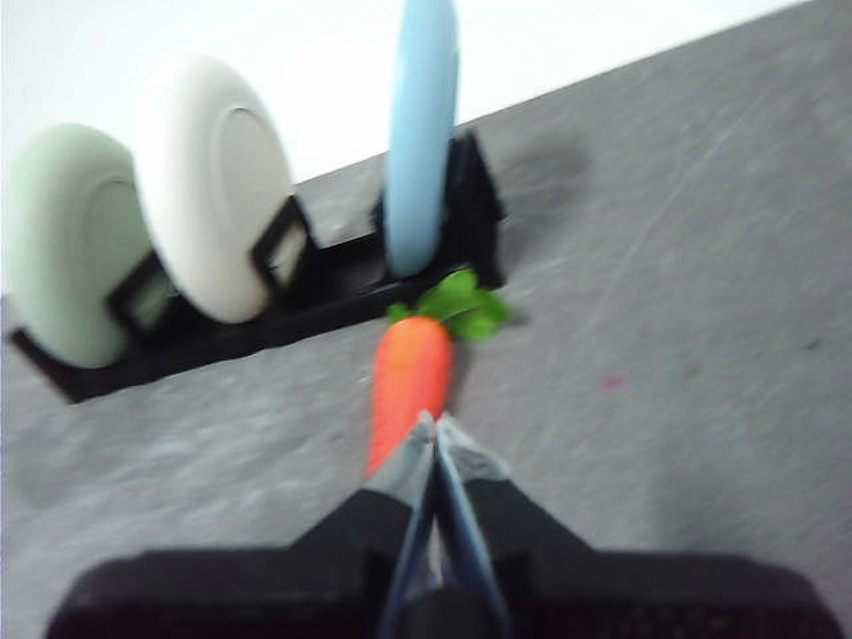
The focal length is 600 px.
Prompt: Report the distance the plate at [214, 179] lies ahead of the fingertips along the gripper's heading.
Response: About 10.5 in.

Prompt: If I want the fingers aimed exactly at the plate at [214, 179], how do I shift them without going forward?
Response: Left by 5.4 in, then up by 0.7 in.

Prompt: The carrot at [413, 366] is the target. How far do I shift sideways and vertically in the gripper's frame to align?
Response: Left by 0.5 in, then down by 2.7 in.

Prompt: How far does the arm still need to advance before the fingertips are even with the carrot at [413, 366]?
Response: About 6.9 in.

